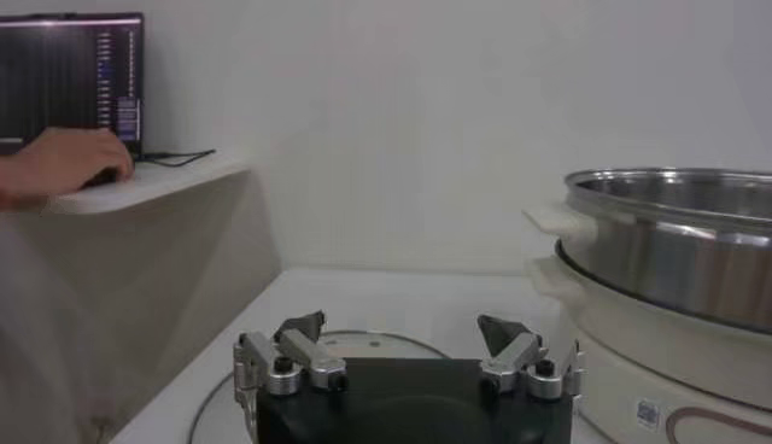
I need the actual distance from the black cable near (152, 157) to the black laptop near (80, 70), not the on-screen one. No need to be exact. around 187mm
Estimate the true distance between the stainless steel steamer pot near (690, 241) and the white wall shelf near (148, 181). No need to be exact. around 585mm
